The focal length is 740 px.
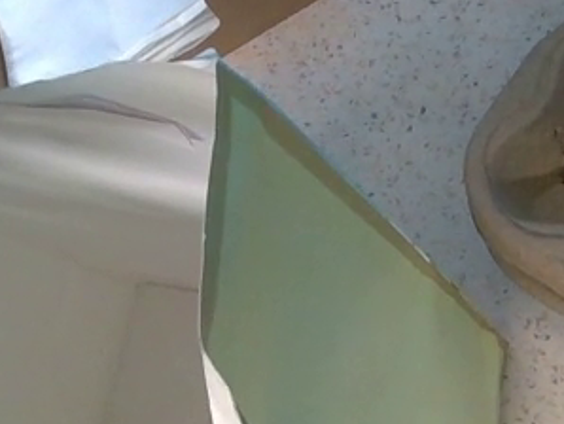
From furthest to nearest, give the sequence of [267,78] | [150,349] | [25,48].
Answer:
[25,48] → [267,78] → [150,349]

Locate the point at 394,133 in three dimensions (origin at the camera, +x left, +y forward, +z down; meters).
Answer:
(-0.059, 0.394, -0.042)

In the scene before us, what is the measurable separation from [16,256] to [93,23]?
20.7cm

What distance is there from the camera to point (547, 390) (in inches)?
12.70

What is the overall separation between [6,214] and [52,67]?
0.670ft

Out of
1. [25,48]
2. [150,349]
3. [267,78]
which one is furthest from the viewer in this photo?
[25,48]

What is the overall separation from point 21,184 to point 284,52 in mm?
226

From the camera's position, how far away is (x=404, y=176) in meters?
0.383

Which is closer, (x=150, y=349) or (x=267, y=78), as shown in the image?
(x=150, y=349)

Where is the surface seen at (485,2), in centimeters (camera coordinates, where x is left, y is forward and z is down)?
(-10.9, 39.7, -11.2)

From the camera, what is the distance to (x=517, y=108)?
0.269 m

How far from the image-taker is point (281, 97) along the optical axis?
1.419 ft

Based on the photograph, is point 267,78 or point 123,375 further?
point 267,78

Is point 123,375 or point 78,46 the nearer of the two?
point 123,375

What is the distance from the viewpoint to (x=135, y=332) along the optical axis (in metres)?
0.403

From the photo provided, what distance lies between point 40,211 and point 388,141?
19.2 centimetres

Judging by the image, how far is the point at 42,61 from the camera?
18.12 inches

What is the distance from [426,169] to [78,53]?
0.224 metres

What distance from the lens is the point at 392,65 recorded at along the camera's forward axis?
408 mm

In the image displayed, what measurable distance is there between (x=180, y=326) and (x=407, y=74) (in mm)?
182

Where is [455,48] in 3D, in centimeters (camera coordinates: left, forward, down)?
(-9.2, 39.5, -8.7)

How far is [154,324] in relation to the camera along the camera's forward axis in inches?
15.72

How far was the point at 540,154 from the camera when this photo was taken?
0.278 m
